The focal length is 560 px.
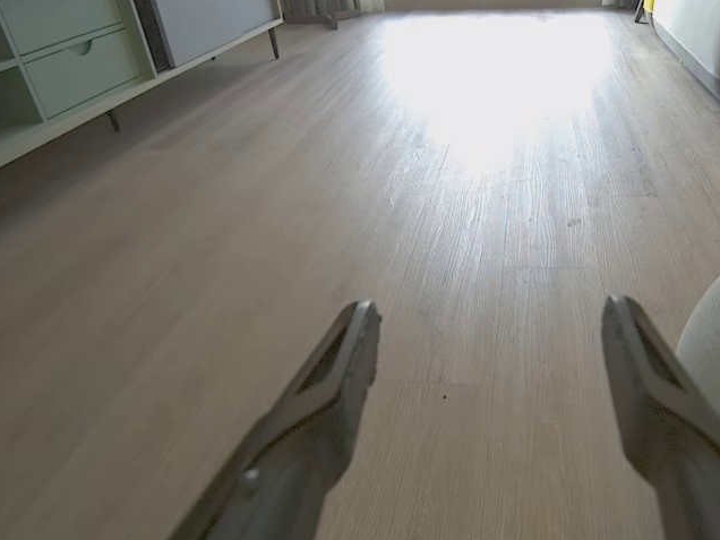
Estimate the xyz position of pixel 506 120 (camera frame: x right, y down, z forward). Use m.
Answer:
(0.438, -0.452, 1.621)

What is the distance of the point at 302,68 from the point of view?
239.0cm

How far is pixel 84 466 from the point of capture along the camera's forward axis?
818 mm

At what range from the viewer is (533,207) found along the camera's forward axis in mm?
1175

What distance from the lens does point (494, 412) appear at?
749mm

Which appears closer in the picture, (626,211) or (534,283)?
(534,283)

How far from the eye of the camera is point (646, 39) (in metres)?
2.238

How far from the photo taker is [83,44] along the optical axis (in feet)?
5.173

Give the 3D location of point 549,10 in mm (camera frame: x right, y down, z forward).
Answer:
(1084, -1514, 3011)

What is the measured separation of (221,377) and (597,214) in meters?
0.771

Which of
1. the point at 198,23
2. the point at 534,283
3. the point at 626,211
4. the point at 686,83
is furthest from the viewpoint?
the point at 198,23

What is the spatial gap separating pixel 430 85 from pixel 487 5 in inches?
65.23

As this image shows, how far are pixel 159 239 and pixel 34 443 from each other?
52.6 centimetres

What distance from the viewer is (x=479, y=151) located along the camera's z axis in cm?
147.2

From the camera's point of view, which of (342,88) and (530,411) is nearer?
(530,411)

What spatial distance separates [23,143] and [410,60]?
1.469m

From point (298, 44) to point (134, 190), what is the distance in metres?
1.600

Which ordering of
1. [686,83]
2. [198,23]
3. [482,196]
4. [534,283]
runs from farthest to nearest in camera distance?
[198,23]
[686,83]
[482,196]
[534,283]

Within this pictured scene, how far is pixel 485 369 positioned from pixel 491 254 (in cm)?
30.4

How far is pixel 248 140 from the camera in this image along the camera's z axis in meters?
1.751

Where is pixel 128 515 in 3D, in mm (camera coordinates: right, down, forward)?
(-262, 284, 742)

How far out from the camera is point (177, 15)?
6.102 ft

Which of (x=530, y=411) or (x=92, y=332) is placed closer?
(x=530, y=411)
